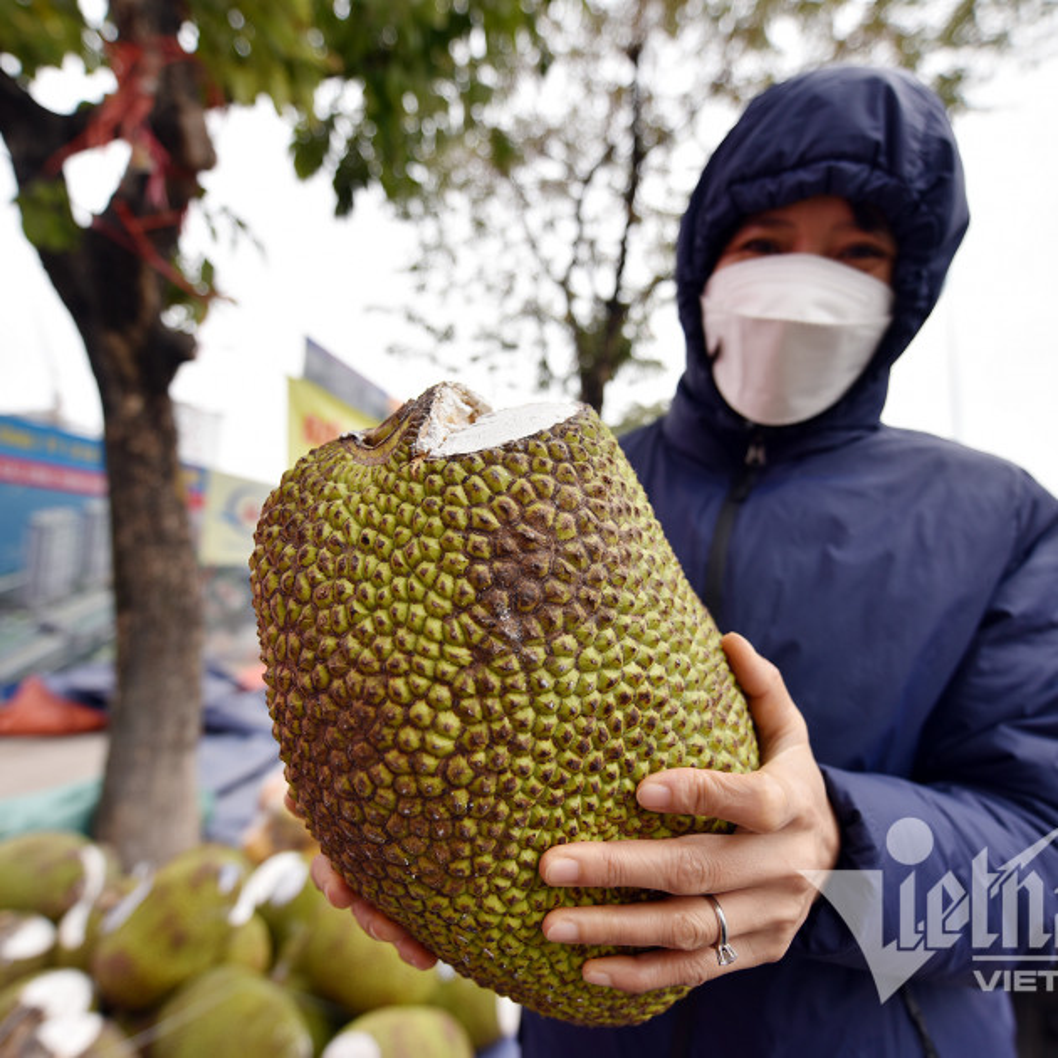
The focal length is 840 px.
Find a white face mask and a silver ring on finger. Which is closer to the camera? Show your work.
White face mask: pixel (791, 333), depth ≈ 66.6 cm
Silver ring on finger: pixel (722, 939), depth ≈ 43.4 cm
Depths: 43.4 < 66.6
Closer: silver ring on finger
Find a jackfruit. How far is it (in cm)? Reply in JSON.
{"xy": [487, 675], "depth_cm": 42.5}
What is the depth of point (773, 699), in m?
0.50
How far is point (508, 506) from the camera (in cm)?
43.9
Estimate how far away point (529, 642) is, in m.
0.43
